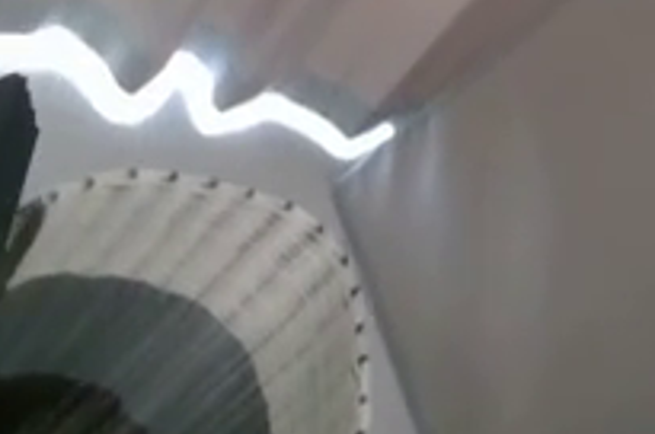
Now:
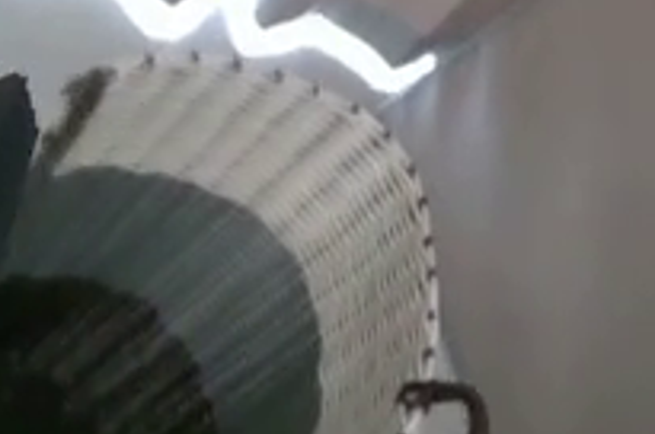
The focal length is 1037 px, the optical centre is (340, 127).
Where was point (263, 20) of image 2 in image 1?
[220, 103]
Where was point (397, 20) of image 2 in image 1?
[349, 94]
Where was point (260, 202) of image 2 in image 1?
[208, 296]
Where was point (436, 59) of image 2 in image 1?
[392, 127]
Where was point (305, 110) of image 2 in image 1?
[242, 211]
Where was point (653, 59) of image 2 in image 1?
[593, 124]
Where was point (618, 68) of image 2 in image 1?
[561, 134]
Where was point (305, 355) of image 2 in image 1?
out of view
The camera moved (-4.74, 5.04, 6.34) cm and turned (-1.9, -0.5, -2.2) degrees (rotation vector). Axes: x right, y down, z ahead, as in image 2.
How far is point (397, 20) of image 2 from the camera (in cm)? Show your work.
In image 1: (349, 94)
Lens distortion: small
With the camera's turn undone = (349, 94) rotated by (1.9, 0.5, 2.2) degrees = (360, 60)
Parallax in y = 60 - 20 = 40 px
Pixels from centre = 60 - 127 = -67 px
Depth = (focal length * move down - pixels from centre * move ahead) / parallax = (1037 * 5.04 - (-67) * 6.34) / 40 = (5226.48 - (-424.78)) / 40 = 5651.26 / 40 = 141.3 cm
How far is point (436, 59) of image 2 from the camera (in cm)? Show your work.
In image 1: (392, 127)
Lens distortion: small
With the camera's turn undone = (392, 127) rotated by (1.9, 0.5, 2.2) degrees = (402, 95)
Parallax in y = 95 - 59 = 36 px
Pixels from centre = 95 - 127 = -32 px
Depth = (focal length * move down - pixels from centre * move ahead) / parallax = (1037 * 5.04 - (-32) * 6.34) / 36 = (5226.48 - (-202.88)) / 36 = 5429.36 / 36 = 150.8 cm
